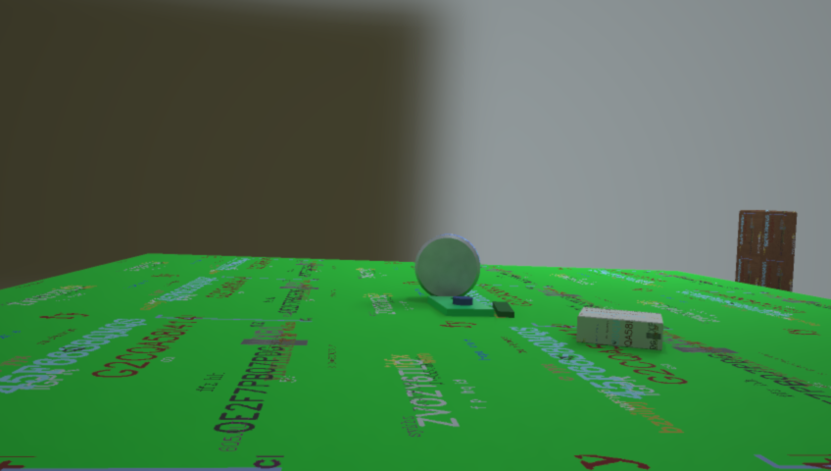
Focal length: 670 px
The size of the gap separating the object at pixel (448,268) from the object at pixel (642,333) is 21 cm.
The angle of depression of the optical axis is 2 deg.
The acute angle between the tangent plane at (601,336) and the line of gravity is 0 deg.
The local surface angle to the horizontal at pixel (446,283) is 90 deg.
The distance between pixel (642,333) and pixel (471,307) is 21 cm.
